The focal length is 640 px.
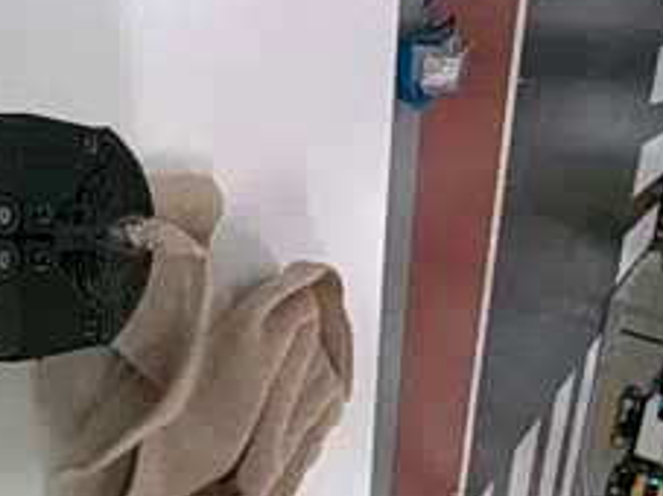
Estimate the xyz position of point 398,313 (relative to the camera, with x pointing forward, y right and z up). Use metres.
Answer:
(2.502, 0.269, -0.259)

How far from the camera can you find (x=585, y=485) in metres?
7.098

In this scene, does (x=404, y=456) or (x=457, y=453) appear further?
(x=457, y=453)

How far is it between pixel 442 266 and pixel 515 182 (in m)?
0.869

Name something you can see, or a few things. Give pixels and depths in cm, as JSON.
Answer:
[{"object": "towel", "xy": [214, 427], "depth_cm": 41.2}]

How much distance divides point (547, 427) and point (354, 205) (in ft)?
16.621

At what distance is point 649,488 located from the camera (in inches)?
323.18

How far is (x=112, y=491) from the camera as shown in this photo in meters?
0.407

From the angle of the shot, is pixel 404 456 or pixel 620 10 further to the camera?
pixel 620 10

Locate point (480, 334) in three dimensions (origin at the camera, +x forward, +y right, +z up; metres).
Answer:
(3.332, 0.794, -0.457)

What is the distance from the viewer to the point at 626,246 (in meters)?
6.344

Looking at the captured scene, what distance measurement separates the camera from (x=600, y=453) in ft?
24.118

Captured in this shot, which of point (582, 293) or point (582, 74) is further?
point (582, 293)

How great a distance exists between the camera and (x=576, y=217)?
4.475m

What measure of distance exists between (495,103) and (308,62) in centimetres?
252.6

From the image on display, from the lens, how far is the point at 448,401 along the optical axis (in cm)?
317.9

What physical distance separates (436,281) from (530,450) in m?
2.736

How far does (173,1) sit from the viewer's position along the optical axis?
15.00 inches
